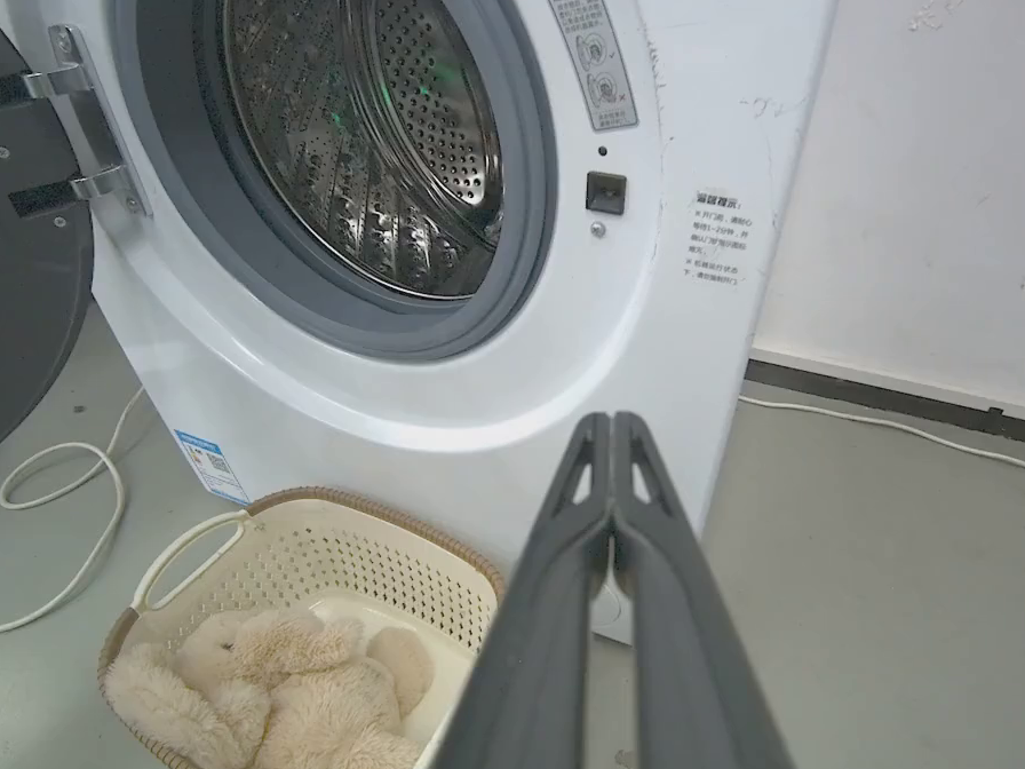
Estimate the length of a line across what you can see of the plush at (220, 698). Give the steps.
Physical span: about 21.9 cm
Edge pixels: (106, 677), (399, 731)
Span in the image = sqrt((399 - 106)^2 + (731 - 677)^2) = 298 px
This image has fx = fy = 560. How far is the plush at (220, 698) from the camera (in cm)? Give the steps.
Distance = focal length * physical span / span in the image = 560 * 21.9 / 298 = 41.2 cm
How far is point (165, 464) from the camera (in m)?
0.786
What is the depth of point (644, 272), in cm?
32.7
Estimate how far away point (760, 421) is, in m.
0.896
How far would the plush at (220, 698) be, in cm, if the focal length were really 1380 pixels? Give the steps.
Distance = focal length * physical span / span in the image = 1380 * 21.9 / 298 = 101.4 cm
